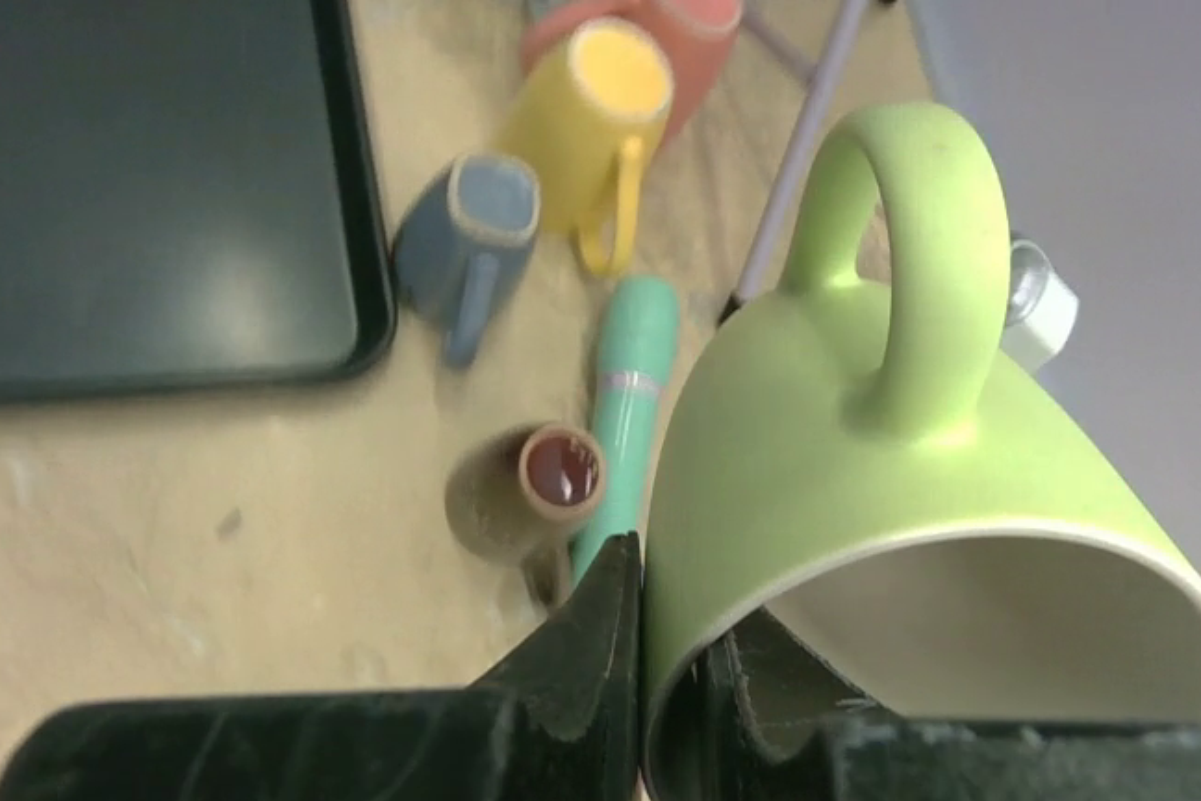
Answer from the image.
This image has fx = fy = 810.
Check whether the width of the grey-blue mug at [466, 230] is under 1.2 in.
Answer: no
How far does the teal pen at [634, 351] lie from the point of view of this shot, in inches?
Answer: The range from the camera to the teal pen at [634, 351] is 17.2 in.
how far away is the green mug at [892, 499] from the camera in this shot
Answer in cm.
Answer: Measured from the camera, the green mug at [892, 499] is 9.2 cm away.
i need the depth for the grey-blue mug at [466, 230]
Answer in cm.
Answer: Looking through the camera, the grey-blue mug at [466, 230] is about 35.7 cm away.
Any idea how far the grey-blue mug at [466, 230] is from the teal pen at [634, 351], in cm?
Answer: The distance separating the grey-blue mug at [466, 230] and the teal pen at [634, 351] is roughly 11.5 cm.
